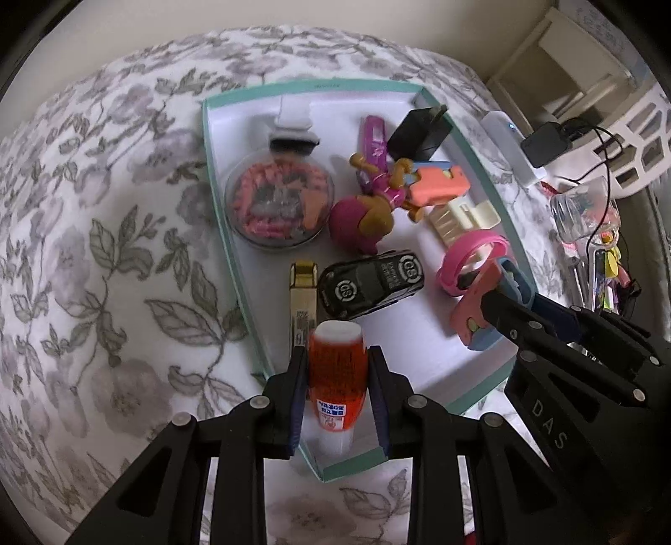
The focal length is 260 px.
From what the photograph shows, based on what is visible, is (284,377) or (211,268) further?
(211,268)

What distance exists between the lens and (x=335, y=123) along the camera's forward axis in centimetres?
20.3

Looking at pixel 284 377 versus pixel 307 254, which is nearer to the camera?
pixel 284 377

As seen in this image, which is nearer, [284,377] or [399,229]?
[284,377]

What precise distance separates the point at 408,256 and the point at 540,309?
9.0 cm

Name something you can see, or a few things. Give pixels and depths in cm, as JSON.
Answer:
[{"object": "orange glue stick", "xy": [337, 369], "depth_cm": 10.7}, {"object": "round case", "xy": [279, 201], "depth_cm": 15.1}, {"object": "gold tube", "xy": [302, 302], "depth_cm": 14.5}, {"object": "shallow teal-rimmed box", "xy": [227, 235], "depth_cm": 14.5}, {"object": "pink watch", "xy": [469, 260], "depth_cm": 17.4}]

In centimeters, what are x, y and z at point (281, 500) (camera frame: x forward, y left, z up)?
(13.5, 3.8, -15.2)

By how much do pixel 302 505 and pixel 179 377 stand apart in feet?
0.417

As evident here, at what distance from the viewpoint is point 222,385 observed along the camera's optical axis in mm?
147

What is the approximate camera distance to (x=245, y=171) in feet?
0.498

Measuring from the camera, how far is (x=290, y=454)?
6.7 cm

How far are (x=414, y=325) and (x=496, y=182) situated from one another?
21.2cm

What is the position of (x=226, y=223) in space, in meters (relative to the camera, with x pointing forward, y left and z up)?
(0.150, 0.069, 0.041)

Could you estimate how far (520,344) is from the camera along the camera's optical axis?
0.094m

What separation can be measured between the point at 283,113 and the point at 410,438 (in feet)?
0.584

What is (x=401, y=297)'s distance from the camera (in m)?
0.162

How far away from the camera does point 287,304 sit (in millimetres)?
164

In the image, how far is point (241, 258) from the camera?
0.532 feet
